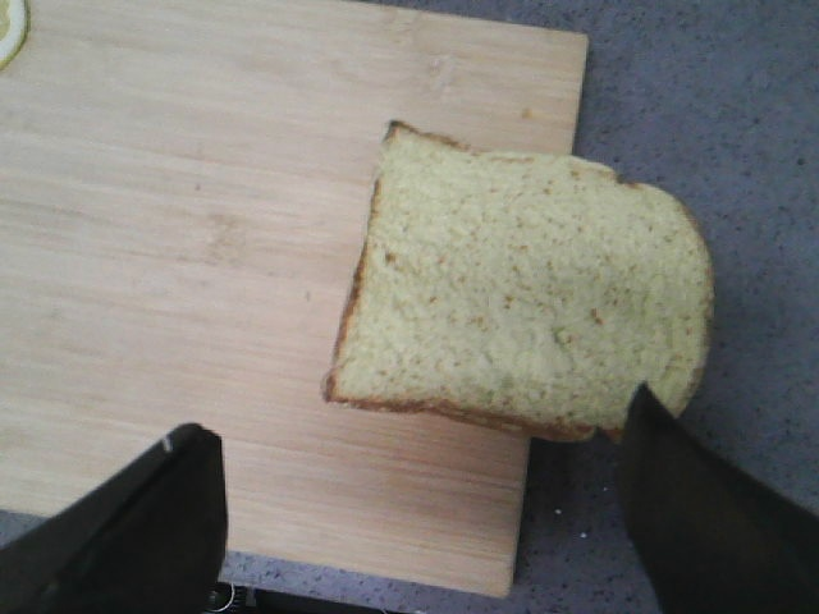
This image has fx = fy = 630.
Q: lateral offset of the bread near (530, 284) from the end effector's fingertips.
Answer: Maybe 4.6 centimeters right.
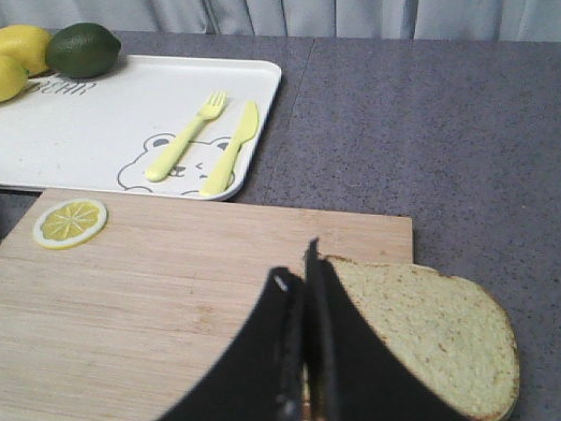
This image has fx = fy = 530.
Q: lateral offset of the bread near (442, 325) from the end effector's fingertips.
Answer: Maybe 9.0 centimeters right.
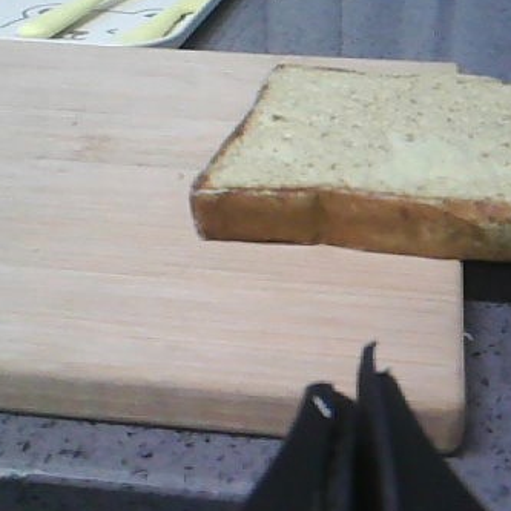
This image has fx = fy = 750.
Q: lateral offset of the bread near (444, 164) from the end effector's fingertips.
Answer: Maybe 3.1 centimeters right.
